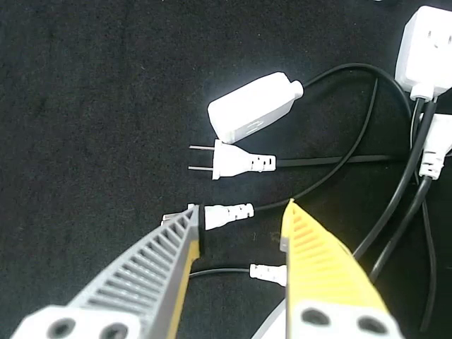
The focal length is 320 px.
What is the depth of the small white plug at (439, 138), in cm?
18.7
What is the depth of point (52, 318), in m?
0.072
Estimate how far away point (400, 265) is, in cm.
18.6
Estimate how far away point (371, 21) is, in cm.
21.4
